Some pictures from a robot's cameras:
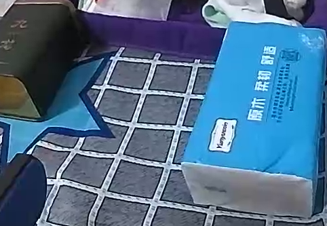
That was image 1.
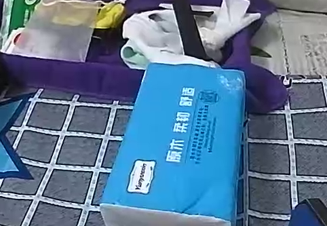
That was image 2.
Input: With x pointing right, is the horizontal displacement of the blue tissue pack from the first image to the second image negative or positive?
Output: Negative.
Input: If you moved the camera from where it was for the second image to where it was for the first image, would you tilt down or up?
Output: Down.
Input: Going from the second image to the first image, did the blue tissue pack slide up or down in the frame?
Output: Up.
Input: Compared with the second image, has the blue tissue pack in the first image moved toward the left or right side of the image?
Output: Right.
